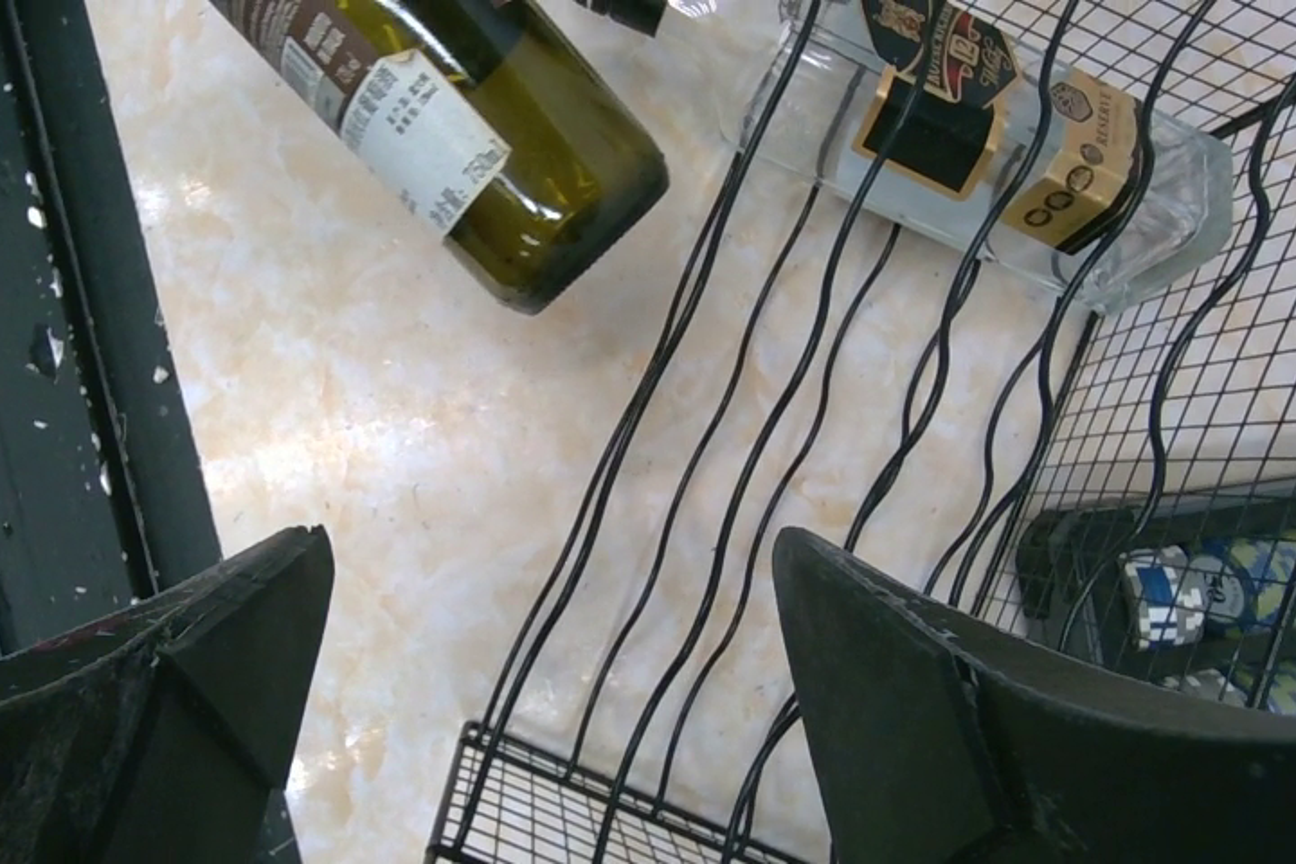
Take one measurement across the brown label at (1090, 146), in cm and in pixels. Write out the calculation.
Real size: about 6.3 cm
Endpoints: (1053, 246), (1112, 87)
Apparent size = sqrt((1112 - 1053)^2 + (246 - 87)^2) = 170 px
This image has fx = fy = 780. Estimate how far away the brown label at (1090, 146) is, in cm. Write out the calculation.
Depth = focal length * real size / apparent size = 780 * 6.3 / 170 = 28.9 cm
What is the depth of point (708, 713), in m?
0.35
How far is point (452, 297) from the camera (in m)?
0.36
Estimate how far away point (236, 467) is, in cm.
35.6
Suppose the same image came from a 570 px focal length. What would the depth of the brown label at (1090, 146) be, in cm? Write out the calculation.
Depth = focal length * real size / apparent size = 570 * 6.3 / 170 = 21.1 cm
